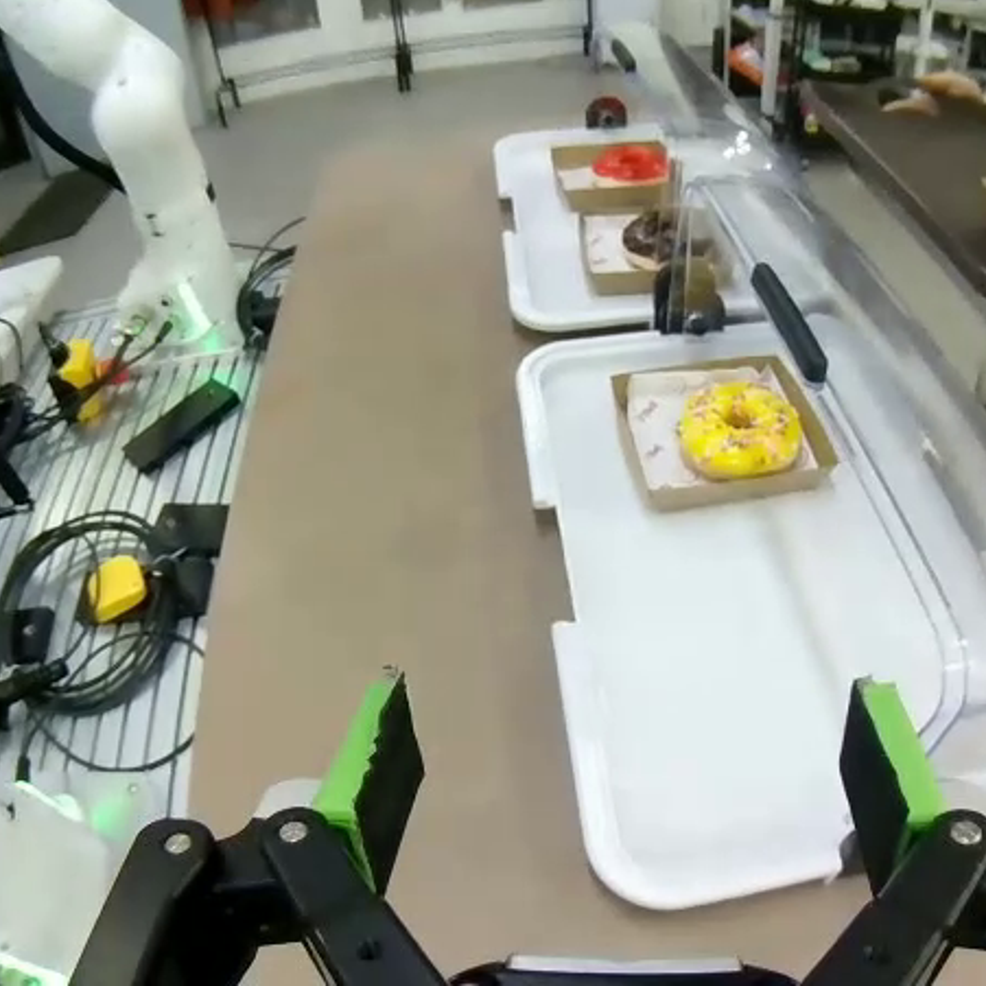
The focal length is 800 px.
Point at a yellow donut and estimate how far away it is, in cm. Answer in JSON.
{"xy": [740, 433], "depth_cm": 57.0}
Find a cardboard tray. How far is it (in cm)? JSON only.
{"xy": [571, 156], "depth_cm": 95.0}
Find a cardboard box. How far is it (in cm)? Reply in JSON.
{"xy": [667, 499], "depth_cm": 55.8}
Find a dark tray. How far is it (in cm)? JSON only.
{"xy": [930, 160], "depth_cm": 62.1}
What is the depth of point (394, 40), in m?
3.668
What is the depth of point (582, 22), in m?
3.829
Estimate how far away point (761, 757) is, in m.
0.434
